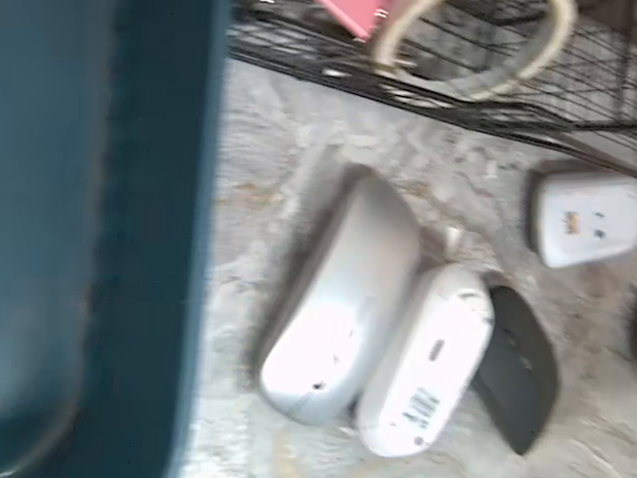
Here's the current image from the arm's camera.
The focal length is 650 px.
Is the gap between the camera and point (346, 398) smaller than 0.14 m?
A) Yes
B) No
B)
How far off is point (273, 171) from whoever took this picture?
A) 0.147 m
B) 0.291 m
B)
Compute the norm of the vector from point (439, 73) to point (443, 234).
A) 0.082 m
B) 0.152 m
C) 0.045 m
A)
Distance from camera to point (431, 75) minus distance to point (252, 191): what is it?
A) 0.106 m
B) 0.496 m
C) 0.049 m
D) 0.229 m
C)
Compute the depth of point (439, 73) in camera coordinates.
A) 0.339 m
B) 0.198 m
A)
